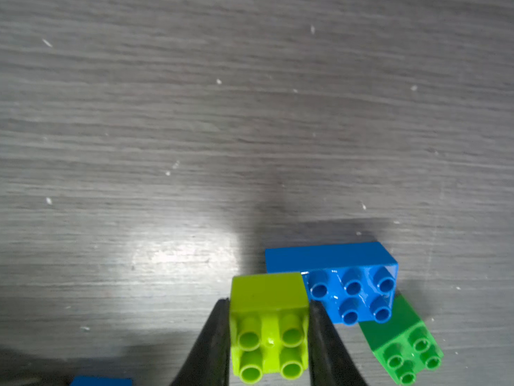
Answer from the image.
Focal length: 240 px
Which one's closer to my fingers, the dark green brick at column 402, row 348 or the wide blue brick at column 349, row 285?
The wide blue brick is nearest.
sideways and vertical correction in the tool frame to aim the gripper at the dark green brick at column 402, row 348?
Move the gripper 67 millimetres to the right and 46 millimetres down.
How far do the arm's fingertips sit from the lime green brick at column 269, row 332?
I'd put it at 9 millimetres.
